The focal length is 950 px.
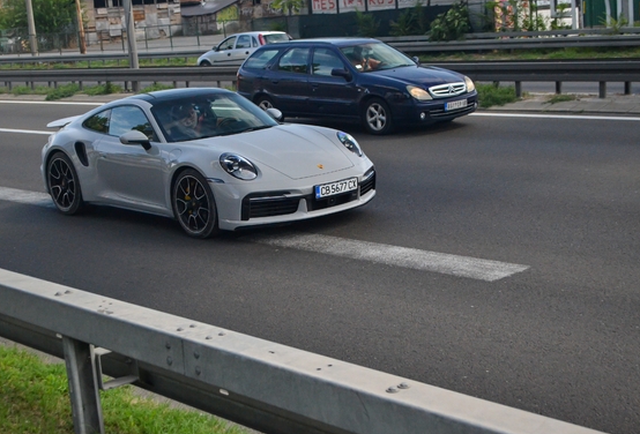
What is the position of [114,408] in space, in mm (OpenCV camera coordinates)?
(-1000, 933, 4617)

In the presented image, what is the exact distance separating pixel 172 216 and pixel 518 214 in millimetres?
3297

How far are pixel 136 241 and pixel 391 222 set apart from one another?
8.02ft

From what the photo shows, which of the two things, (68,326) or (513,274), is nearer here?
(68,326)

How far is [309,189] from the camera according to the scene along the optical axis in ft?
27.9

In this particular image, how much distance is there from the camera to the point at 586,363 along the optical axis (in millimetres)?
5195

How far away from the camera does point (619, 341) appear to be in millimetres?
5496

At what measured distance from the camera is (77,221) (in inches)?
404

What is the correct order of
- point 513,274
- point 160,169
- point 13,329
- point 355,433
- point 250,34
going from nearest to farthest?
1. point 355,433
2. point 13,329
3. point 513,274
4. point 160,169
5. point 250,34

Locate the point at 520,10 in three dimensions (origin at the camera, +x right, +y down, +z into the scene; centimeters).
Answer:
(748, -769, 3545)

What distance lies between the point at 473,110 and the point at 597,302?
9.31m

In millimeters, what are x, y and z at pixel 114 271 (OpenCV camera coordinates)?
(-1732, 463, 7981)

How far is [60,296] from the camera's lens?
393 cm

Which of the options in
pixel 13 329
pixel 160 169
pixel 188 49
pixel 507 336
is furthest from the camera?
pixel 188 49

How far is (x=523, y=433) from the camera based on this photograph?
7.84 feet

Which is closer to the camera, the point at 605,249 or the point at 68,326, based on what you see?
the point at 68,326

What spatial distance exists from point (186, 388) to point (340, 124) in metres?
13.4

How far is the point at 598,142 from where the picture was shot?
12658 mm

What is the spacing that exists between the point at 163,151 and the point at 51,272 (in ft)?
5.53

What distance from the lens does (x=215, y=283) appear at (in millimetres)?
7378

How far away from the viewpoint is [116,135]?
9.83 m

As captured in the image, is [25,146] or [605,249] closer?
[605,249]

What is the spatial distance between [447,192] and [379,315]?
432 centimetres
